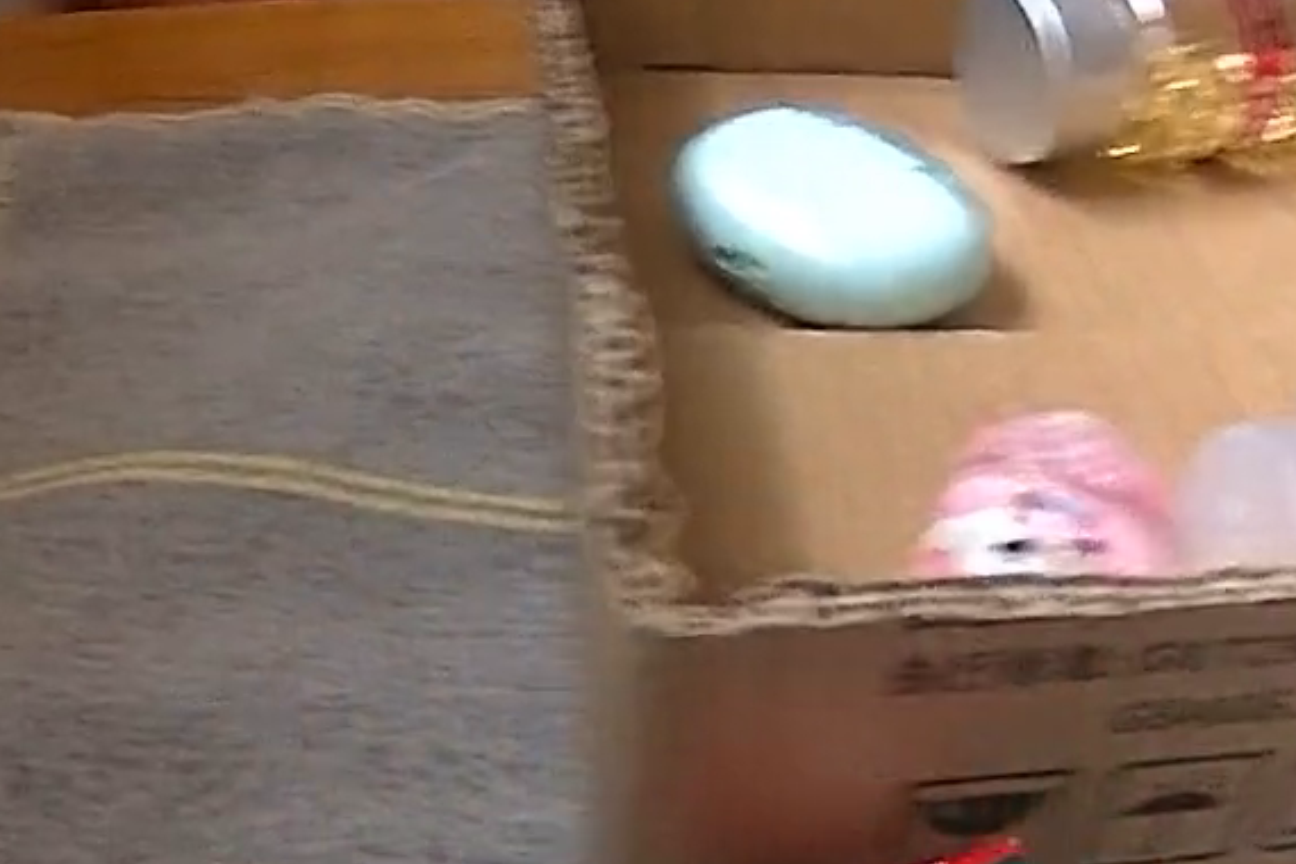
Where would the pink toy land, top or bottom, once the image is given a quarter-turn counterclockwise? top
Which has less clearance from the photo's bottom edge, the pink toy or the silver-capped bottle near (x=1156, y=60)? the pink toy
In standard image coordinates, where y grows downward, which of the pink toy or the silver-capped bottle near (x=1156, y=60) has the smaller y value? the silver-capped bottle
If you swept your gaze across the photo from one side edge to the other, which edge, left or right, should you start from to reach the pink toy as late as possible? left
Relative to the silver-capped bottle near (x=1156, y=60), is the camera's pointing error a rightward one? no
